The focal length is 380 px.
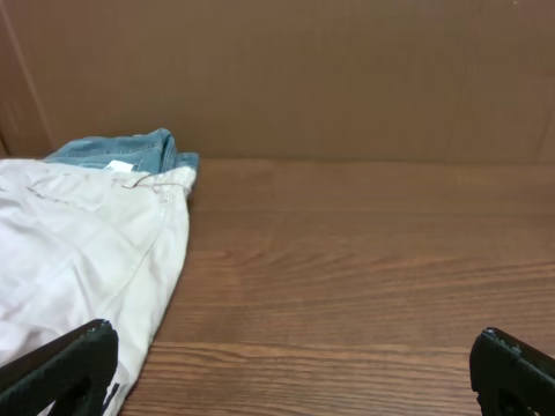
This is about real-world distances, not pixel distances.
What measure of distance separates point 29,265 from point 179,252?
0.13m

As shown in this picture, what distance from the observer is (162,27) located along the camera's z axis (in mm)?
550

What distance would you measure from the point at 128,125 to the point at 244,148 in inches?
7.70

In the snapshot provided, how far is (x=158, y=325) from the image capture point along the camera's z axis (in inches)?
12.78

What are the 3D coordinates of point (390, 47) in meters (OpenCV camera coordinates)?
(0.162, -0.230, 0.528)

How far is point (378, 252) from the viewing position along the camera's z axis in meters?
0.41

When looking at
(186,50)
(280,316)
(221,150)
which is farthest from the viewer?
(221,150)

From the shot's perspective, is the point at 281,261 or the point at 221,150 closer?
the point at 281,261

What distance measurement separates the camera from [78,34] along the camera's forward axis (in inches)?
22.52

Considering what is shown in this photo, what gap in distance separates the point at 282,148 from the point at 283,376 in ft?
1.36

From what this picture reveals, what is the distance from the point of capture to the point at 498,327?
1.016 feet

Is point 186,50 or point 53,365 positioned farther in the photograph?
point 186,50

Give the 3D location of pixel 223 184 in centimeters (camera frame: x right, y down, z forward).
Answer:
(-7.8, -3.5, 55.9)

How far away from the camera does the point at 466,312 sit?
327 millimetres

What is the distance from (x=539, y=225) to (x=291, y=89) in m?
0.39

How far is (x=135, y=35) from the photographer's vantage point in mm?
561

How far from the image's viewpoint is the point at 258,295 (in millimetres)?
355

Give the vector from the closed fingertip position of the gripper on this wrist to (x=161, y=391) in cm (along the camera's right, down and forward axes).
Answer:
(-8.7, 9.8, 17.7)

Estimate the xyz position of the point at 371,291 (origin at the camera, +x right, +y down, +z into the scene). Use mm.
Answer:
(90, 80, 354)

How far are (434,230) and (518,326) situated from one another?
0.15 m

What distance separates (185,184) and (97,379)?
0.39 meters

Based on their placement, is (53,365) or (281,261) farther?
(281,261)

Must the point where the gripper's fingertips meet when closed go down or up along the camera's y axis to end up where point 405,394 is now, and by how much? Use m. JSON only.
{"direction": "down", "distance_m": 0.100}

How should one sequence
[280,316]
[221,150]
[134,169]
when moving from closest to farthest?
1. [280,316]
2. [134,169]
3. [221,150]

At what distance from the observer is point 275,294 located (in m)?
0.36

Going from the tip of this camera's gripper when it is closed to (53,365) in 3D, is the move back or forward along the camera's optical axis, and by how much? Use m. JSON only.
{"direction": "back", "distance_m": 0.021}

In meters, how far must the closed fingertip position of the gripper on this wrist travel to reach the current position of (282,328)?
0.23
